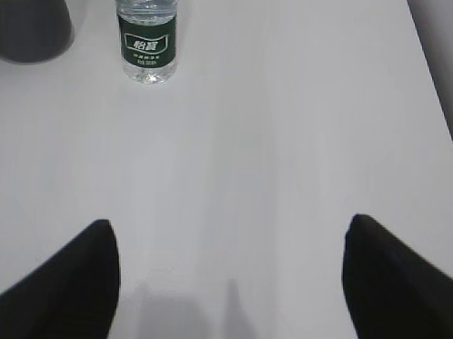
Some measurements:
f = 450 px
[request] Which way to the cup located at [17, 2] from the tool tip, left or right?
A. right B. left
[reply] B
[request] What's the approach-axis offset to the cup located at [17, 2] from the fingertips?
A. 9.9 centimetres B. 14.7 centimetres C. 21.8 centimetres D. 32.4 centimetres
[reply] D
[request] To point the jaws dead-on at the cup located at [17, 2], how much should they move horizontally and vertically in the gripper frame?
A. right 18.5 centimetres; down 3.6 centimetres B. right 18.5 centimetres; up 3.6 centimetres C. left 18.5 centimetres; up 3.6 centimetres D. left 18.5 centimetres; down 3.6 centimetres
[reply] C
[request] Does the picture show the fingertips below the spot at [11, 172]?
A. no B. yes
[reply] B
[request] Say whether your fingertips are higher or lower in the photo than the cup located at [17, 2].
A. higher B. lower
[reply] B
